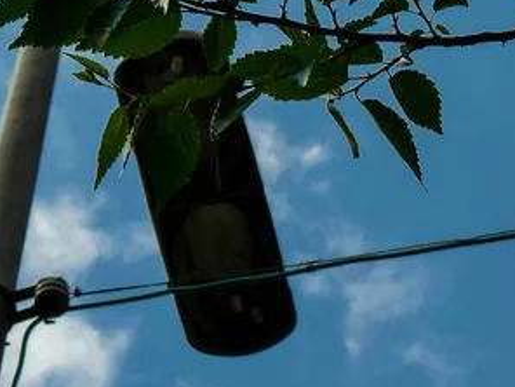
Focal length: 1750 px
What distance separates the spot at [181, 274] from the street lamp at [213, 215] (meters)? The distance is about 0.16 m.
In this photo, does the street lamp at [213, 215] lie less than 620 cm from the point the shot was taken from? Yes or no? yes
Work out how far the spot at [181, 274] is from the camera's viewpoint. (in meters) Roughly 3.87 m.
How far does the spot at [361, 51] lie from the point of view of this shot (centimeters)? Estimated at 266 cm.
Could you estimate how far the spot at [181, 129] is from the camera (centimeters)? The depth is 249 cm.
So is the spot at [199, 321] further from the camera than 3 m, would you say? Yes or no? yes
